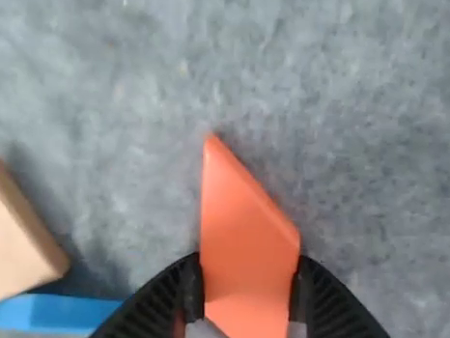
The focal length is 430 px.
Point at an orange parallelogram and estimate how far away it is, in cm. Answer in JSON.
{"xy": [244, 259], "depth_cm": 11.3}
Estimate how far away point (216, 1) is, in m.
0.096
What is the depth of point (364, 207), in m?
0.115
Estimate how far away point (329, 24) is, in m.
0.098
